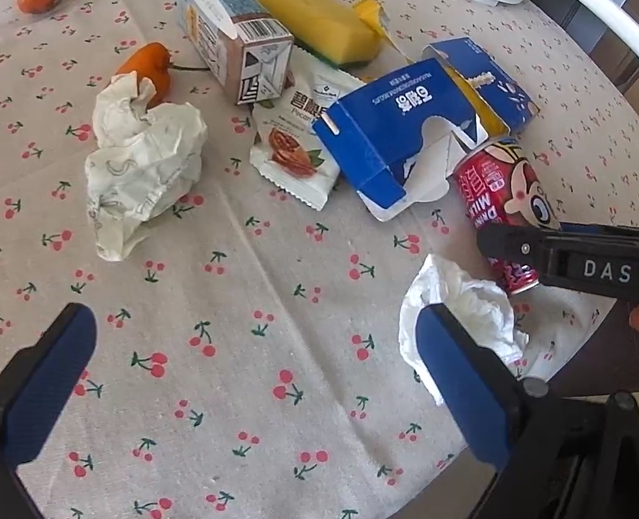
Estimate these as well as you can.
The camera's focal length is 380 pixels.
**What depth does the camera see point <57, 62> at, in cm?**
20.8 centimetres.

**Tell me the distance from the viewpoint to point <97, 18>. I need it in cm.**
23.1 centimetres.

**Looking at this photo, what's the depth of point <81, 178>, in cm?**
18.6 centimetres.

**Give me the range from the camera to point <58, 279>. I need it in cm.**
16.6 centimetres.

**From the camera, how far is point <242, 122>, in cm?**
22.6 centimetres.

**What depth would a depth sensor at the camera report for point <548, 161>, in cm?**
26.4 centimetres.

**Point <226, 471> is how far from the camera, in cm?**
15.8 centimetres.

